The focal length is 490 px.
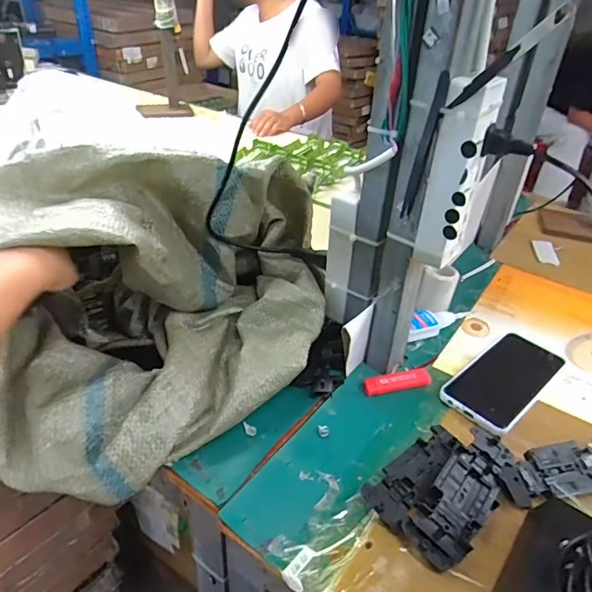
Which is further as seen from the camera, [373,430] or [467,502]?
[373,430]

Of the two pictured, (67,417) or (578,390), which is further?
(578,390)

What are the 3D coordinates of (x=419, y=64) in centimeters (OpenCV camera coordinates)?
(9.8, -18.4, 38.6)

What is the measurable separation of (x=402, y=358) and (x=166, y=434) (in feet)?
0.94

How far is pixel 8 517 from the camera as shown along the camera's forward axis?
0.56 metres

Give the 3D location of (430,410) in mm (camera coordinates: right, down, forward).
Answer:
(142, 121, 514)

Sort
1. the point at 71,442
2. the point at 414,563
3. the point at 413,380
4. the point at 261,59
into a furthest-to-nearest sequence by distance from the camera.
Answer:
the point at 261,59 > the point at 413,380 > the point at 71,442 > the point at 414,563

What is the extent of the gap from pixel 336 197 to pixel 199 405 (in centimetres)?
24.8

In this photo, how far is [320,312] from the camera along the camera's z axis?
1.749 ft

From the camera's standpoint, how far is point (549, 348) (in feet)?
1.97

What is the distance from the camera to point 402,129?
417 millimetres

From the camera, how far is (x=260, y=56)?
149.6 cm

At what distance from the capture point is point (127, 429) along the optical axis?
1.382 feet

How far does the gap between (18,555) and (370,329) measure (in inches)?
20.30

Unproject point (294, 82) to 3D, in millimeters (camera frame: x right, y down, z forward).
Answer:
(-5, -650, 1484)

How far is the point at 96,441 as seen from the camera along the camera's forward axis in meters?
0.43

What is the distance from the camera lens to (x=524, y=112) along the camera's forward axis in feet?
2.23

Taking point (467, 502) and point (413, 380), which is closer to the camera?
point (467, 502)

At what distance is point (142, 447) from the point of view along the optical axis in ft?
1.39

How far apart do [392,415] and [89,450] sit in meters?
0.29

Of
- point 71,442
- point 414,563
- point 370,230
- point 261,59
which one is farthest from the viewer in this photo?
point 261,59

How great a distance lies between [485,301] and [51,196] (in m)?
0.56

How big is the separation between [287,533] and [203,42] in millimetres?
1665
